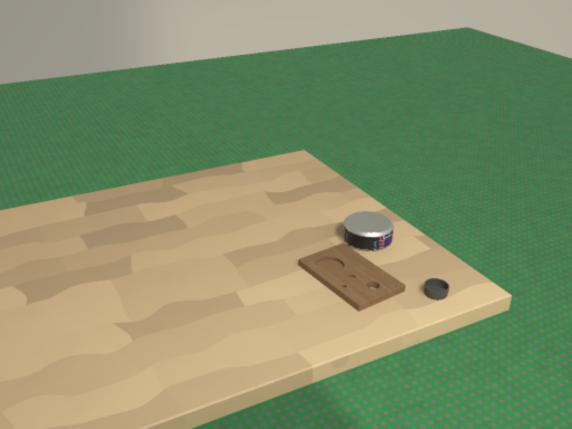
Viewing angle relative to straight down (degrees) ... 62
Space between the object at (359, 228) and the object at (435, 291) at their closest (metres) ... 0.119
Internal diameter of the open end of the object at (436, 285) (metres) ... 0.033
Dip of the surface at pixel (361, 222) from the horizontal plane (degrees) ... 0
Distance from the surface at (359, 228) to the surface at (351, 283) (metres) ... 0.131
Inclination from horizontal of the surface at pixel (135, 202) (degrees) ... 0
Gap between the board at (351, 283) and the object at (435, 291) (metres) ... 0.027
